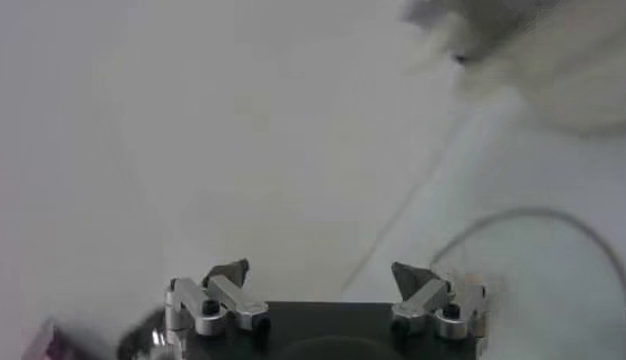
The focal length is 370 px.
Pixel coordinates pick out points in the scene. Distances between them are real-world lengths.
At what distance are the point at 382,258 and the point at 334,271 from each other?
0.119 metres

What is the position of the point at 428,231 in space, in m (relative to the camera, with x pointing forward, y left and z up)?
(0.561, -0.177, -0.079)

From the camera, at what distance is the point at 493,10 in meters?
0.290

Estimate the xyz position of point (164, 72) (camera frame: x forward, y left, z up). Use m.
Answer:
(0.675, 0.278, 0.200)

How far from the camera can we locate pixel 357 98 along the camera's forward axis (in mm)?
682

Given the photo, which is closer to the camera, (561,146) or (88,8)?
(561,146)

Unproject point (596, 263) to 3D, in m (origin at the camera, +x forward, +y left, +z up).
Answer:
(0.295, -0.228, -0.067)

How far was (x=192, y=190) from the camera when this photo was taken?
707 millimetres

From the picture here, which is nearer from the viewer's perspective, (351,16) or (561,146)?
(561,146)

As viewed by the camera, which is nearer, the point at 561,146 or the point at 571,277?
the point at 571,277

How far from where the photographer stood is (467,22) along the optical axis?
31.1 cm

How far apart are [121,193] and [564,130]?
72.7cm

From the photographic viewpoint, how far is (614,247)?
11.41 inches

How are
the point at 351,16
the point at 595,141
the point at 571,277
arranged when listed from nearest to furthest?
the point at 571,277
the point at 595,141
the point at 351,16

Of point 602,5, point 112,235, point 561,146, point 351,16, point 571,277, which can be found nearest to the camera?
point 602,5

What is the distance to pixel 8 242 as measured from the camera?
723 millimetres

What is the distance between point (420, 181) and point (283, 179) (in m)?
0.259

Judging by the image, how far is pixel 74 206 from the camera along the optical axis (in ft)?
2.336

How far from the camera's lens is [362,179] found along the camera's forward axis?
2.312 ft

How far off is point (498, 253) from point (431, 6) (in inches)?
10.43

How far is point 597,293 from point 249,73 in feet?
1.938

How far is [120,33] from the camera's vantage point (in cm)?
66.6

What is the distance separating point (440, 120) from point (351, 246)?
11.57 inches
